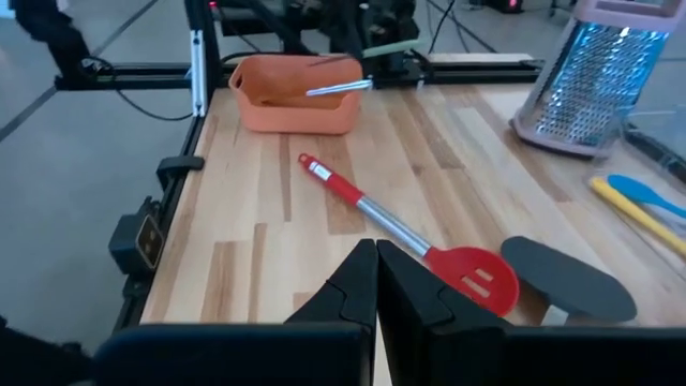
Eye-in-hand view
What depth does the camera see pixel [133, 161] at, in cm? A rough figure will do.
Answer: 192 cm
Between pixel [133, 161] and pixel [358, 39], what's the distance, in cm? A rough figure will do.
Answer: 187 cm
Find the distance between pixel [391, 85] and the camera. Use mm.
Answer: 725 mm
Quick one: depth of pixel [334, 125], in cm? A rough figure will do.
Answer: 55 cm
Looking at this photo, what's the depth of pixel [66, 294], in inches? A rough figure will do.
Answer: 51 in
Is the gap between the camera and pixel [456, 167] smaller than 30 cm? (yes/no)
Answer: No
